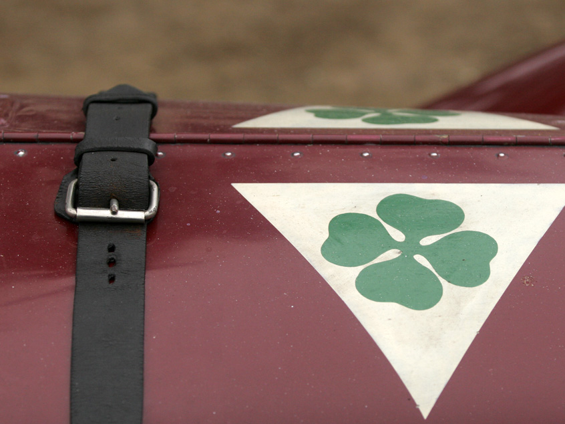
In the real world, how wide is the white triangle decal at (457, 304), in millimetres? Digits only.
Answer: 169
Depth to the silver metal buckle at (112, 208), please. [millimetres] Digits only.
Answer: 589
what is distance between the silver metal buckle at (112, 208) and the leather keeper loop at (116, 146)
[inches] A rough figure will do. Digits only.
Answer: 2
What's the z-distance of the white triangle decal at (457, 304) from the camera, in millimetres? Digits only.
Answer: 585
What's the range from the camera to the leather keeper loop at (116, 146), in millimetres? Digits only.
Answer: 615
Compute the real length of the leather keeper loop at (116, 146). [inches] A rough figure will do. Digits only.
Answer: 2
